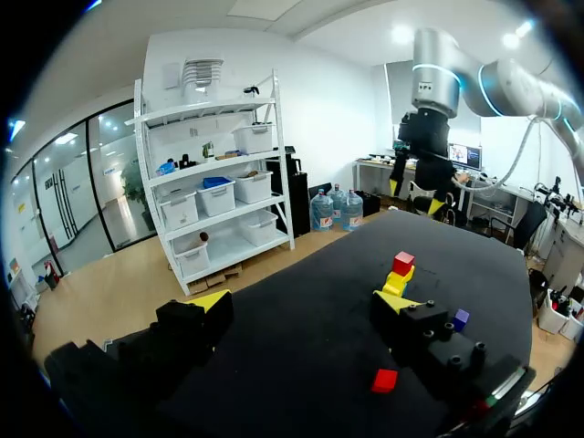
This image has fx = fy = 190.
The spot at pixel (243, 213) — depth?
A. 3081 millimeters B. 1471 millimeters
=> B
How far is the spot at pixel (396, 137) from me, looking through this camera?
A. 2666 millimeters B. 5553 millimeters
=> A
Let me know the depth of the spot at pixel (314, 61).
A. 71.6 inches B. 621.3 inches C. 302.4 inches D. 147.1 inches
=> A
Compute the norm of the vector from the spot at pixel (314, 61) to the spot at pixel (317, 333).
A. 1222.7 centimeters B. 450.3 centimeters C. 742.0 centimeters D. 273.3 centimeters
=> D
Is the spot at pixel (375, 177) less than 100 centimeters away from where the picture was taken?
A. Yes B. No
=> B
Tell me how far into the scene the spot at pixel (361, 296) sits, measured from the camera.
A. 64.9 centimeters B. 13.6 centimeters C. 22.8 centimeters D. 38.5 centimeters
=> D
